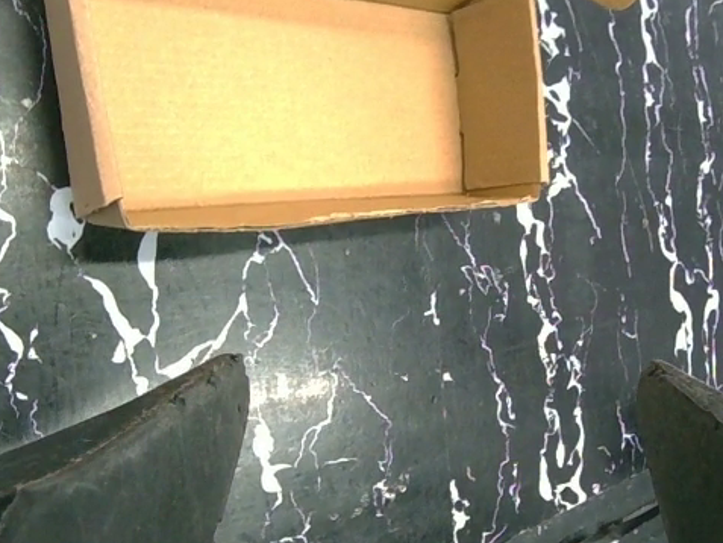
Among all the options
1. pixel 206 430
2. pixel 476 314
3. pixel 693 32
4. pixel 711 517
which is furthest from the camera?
pixel 693 32

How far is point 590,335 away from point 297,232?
0.653 ft

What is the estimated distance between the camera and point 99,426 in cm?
10.6

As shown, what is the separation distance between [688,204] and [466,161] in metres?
0.211

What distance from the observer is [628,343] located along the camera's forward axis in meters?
0.399

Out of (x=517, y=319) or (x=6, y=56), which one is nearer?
(x=6, y=56)

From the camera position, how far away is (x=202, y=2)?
25.8 cm

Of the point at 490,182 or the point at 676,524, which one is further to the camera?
the point at 490,182

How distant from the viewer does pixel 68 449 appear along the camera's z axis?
0.096 meters

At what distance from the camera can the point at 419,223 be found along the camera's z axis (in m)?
0.312

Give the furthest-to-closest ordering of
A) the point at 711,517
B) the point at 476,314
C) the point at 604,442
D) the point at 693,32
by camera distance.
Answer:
the point at 693,32 → the point at 604,442 → the point at 476,314 → the point at 711,517

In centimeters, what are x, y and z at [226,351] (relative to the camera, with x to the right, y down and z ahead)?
(-5.1, 3.1, 26.3)

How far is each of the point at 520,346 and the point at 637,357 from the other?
10.8 centimetres

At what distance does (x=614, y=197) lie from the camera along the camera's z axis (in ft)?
1.286

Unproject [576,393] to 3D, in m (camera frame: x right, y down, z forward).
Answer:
(0.127, 0.072, 0.372)

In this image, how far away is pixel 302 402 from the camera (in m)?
0.280

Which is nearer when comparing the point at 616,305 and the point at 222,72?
the point at 222,72

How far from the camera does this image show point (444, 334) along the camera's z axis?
32.0 cm

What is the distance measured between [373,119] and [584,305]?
173 millimetres

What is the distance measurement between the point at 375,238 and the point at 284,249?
0.045m

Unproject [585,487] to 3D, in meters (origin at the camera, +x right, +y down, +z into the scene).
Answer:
(0.135, 0.130, 0.377)

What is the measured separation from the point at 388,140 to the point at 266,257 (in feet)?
0.260

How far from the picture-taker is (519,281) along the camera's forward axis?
347mm
